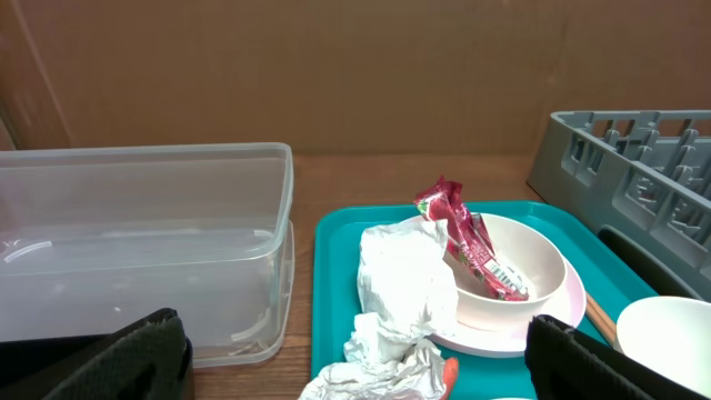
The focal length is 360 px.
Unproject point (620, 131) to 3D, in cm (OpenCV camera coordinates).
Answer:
(38.0, -10.0, 51.4)

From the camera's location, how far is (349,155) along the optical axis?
2.032ft

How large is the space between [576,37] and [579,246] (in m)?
0.34

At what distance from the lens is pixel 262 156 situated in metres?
0.37

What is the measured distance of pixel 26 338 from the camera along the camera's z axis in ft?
0.84

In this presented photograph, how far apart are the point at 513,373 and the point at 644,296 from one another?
0.523 feet

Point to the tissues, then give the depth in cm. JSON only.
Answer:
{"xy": [400, 279], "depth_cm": 27.6}

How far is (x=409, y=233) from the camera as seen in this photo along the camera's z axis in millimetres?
297

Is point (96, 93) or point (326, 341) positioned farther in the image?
point (96, 93)

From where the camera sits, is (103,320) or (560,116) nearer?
(103,320)

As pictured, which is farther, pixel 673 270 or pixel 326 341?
pixel 673 270

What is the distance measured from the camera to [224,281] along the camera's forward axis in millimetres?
235

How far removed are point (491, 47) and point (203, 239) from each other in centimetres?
48.6

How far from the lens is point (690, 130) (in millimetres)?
512

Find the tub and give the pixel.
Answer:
(134, 256)

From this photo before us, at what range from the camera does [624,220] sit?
359 mm

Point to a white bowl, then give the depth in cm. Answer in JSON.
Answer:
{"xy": [522, 267], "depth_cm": 33.7}

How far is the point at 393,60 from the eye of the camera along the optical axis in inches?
21.59

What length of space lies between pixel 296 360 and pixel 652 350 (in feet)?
0.76

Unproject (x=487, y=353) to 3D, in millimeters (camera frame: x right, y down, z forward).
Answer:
(93, 109, 257)
